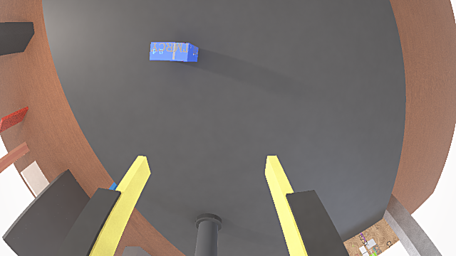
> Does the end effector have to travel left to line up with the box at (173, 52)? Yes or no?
yes
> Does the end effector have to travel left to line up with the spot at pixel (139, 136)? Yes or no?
yes
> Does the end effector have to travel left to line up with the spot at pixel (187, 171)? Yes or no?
yes
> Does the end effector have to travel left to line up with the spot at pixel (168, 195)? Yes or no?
yes
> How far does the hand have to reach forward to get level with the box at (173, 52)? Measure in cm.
17.7 centimeters
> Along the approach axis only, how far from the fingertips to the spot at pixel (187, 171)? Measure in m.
0.264 meters
